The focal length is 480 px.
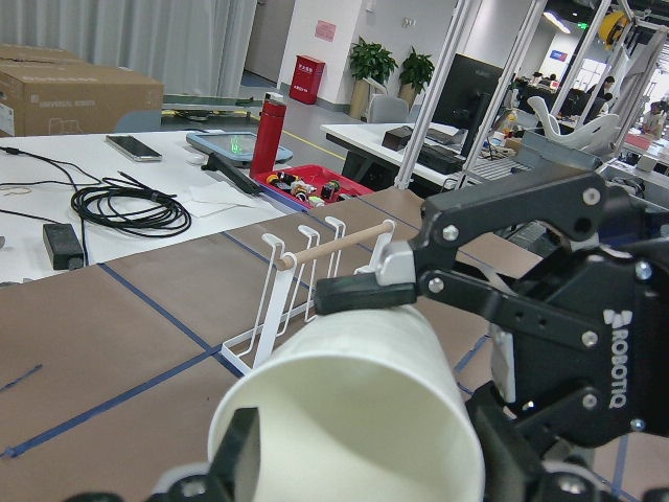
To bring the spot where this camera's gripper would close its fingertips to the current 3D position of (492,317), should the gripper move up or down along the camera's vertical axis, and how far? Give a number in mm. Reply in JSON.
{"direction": "up", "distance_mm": 34}

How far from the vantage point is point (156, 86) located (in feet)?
10.03

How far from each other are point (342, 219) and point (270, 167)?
371 mm

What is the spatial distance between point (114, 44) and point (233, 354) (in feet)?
12.03

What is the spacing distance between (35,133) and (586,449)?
9.707 ft

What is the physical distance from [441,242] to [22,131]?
2.91m

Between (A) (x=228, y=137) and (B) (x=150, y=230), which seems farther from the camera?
(A) (x=228, y=137)

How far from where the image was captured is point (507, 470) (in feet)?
0.41

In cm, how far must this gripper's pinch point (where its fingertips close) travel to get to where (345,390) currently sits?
3.0

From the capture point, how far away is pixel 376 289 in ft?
0.57

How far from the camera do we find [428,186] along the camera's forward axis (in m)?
1.94

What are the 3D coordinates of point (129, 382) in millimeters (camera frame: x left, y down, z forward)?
(228, 142, 532)

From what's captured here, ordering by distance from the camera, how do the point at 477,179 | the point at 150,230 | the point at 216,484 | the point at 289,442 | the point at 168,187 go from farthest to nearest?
the point at 477,179
the point at 168,187
the point at 150,230
the point at 289,442
the point at 216,484

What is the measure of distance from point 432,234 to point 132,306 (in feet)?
1.87

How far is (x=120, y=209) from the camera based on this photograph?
39.80 inches

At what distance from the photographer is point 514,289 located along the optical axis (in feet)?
0.61

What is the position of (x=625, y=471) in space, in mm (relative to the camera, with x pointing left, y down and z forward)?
(-383, 289, 640)

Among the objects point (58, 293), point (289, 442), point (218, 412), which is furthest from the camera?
point (58, 293)

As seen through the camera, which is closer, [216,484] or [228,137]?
[216,484]

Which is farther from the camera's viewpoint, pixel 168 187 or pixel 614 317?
pixel 168 187

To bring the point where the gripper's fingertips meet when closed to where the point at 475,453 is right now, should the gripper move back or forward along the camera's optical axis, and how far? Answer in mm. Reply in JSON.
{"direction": "back", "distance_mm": 26}

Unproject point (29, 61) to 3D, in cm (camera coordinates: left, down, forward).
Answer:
(173.0, -108.1, 271.6)

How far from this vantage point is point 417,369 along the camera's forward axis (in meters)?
0.14

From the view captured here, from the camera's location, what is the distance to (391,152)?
2.12 metres

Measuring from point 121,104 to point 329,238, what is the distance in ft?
8.02

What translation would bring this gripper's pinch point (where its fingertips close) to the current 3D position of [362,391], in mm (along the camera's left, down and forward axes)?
(3, -3, 29)

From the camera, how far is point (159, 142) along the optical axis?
1423 mm
